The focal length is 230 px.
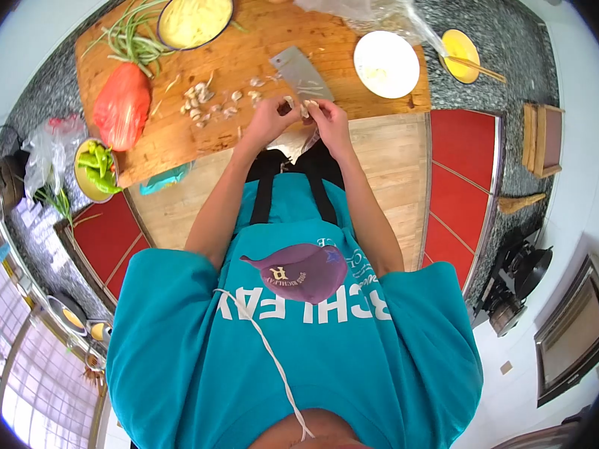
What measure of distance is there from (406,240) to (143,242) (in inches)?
75.80

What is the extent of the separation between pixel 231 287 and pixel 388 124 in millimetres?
1328

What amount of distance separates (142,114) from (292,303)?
0.508 metres

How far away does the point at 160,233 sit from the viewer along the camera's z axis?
1453 mm

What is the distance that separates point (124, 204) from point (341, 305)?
60.55 inches

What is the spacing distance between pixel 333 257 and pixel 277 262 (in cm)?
7.5

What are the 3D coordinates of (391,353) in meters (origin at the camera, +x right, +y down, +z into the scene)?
(0.094, 0.132, 0.193)

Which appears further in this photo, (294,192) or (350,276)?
(294,192)

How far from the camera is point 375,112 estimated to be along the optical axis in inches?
20.62

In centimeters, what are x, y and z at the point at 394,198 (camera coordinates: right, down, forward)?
(66.2, -17.9, 149.2)

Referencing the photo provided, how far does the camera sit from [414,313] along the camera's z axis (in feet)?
0.830

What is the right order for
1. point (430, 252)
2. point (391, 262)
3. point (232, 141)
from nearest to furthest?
point (391, 262) → point (232, 141) → point (430, 252)

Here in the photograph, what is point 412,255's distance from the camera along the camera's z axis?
5.524 feet

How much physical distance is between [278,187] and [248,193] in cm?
6.6

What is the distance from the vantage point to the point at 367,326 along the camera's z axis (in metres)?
0.227

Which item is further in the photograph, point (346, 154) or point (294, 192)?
point (294, 192)

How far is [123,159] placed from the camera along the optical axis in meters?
0.486

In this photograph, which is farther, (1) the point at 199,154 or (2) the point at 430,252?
(2) the point at 430,252

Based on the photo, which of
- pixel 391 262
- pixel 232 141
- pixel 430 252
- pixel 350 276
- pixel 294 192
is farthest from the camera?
pixel 430 252

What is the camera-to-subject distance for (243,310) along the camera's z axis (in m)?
0.228

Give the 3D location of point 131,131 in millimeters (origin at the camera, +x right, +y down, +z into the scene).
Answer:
(-386, -213, 392)

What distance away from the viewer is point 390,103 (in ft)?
1.680

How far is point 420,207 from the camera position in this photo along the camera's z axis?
1.518 meters
